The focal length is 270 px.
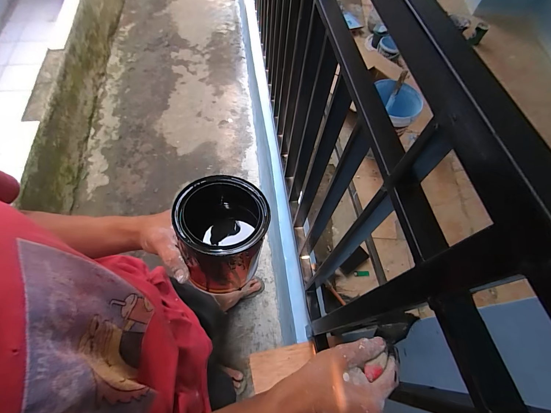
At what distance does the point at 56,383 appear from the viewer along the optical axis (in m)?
0.205

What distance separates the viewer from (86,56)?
205.1 centimetres

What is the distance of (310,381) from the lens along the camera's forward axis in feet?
1.012

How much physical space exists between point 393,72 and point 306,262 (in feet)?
6.102

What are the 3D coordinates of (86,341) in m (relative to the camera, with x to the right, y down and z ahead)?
(-0.181, 0.129, 0.263)

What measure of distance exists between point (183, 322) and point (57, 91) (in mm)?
1802

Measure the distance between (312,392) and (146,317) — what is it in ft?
0.758

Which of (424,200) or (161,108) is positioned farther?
(161,108)

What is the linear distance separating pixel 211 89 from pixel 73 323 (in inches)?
88.81

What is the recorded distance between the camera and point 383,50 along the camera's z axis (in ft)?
6.673

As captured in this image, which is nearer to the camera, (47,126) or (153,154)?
(47,126)

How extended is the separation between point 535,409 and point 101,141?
7.401 ft

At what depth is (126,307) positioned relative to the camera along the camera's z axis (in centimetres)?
33.9

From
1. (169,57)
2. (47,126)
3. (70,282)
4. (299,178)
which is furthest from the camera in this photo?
(169,57)

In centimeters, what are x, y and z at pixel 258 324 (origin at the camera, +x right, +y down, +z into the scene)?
(-8.5, 58.7, 136.6)

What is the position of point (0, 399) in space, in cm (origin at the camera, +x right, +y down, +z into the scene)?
(-16.8, 11.8, 16.8)

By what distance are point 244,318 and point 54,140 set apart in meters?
1.404

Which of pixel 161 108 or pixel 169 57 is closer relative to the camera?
pixel 161 108

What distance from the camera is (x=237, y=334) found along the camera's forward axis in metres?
1.348

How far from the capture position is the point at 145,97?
2.111m

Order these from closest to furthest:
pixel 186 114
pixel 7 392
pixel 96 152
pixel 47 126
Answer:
pixel 7 392 < pixel 47 126 < pixel 96 152 < pixel 186 114

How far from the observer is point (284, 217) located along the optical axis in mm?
1025

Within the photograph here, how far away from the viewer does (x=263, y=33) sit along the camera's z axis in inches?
49.62
